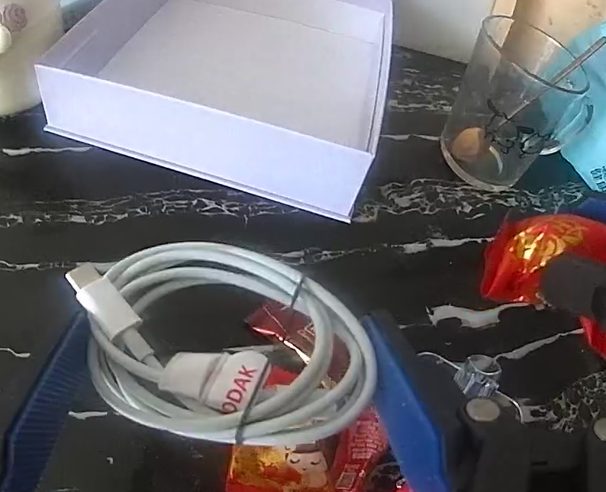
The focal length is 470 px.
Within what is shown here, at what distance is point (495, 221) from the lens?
327mm

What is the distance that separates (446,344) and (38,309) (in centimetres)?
23.1

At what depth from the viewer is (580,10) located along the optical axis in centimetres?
35.2

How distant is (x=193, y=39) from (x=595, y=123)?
367mm

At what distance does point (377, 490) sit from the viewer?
0.692 feet

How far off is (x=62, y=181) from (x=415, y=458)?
0.271 m

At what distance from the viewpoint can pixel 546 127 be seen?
275mm

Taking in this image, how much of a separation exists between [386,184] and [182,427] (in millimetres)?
257

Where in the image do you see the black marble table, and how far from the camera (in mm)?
[166,215], 274 mm

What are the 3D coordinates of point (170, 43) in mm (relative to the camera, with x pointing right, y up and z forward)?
(-112, 175, 366)

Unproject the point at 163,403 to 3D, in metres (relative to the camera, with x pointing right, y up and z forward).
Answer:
(-0.030, -0.036, 0.098)

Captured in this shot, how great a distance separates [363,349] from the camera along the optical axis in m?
0.107

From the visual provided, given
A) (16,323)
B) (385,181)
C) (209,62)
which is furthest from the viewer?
(209,62)

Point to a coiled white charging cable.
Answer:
(166, 276)

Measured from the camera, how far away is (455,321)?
27.3cm

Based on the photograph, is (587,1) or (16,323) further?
(587,1)

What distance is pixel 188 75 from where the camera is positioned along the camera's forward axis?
0.345 m

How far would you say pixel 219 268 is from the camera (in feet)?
0.441

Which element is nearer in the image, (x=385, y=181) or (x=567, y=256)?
(x=567, y=256)
